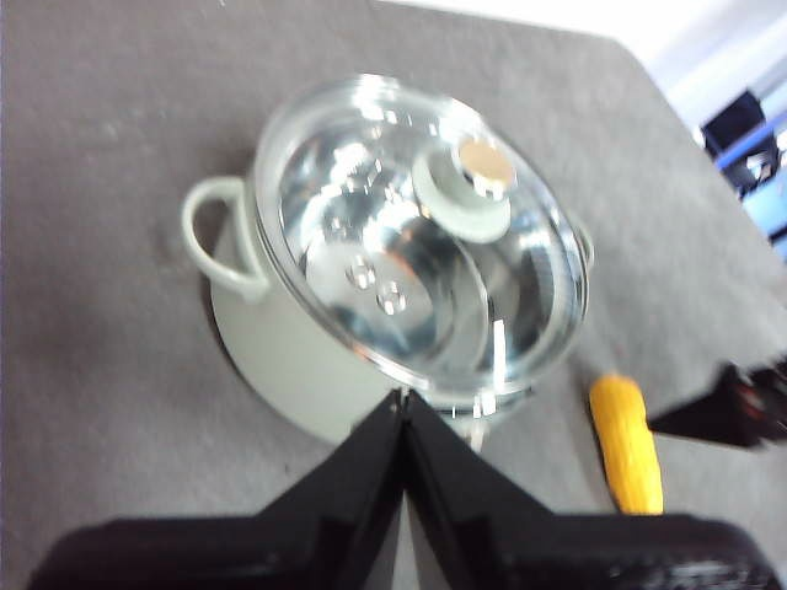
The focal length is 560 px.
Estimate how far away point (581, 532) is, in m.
0.055
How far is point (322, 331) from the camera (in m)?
0.284
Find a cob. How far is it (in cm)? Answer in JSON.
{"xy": [625, 440], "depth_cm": 48.7}
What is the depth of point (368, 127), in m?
0.389
